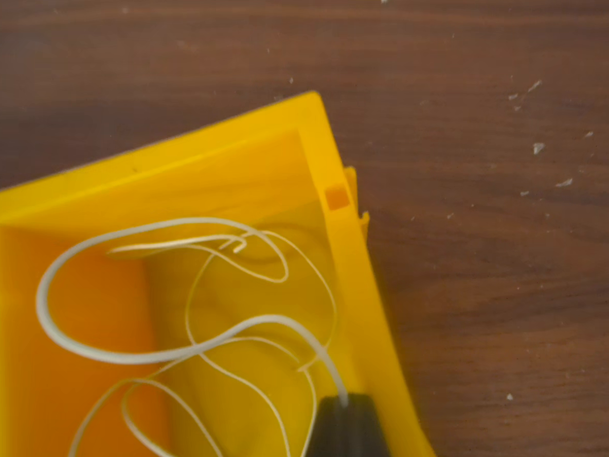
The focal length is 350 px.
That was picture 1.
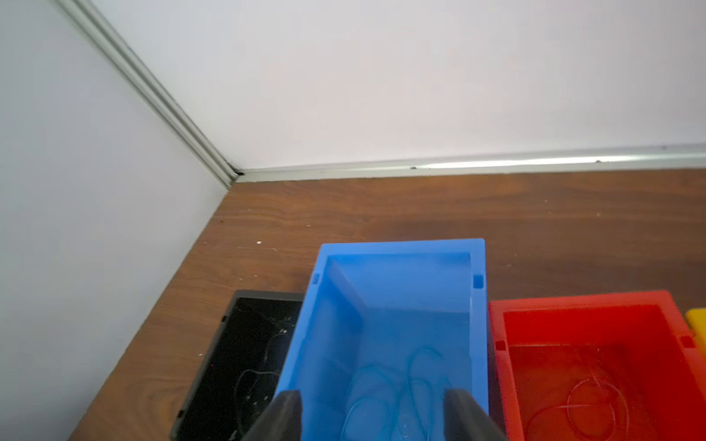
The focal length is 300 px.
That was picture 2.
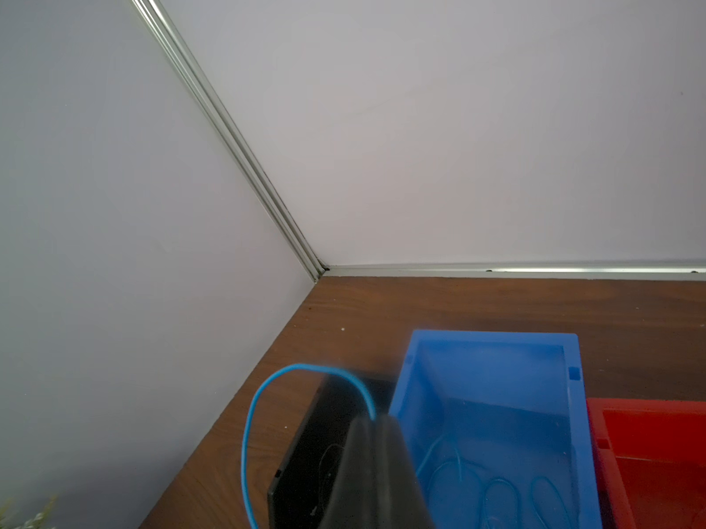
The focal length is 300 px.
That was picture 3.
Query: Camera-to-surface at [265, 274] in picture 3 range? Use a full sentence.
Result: The scene depth at the surface at [265, 274] in picture 3 is 0.667 metres.
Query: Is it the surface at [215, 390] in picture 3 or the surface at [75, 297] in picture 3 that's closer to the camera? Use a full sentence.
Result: Of the surface at [215, 390] in picture 3 and the surface at [75, 297] in picture 3, the one in front from the camera's view is the surface at [75, 297] in picture 3.
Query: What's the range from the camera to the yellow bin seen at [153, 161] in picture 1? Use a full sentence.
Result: The distance between the lens and the yellow bin seen at [153, 161] in picture 1 is 0.119 metres.
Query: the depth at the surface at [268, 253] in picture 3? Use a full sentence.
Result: The camera is separated from the surface at [268, 253] in picture 3 by 0.672 metres.
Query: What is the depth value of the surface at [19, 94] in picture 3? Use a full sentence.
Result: The distance between the lens and the surface at [19, 94] in picture 3 is 0.391 metres.
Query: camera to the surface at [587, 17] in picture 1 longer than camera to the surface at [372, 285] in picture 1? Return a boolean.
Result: true
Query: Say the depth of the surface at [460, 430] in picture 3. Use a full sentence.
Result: The camera's distance to the surface at [460, 430] in picture 3 comes out to 0.344 metres.
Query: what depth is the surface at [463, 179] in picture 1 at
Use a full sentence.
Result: From the lens, the surface at [463, 179] in picture 1 is about 0.187 metres away.
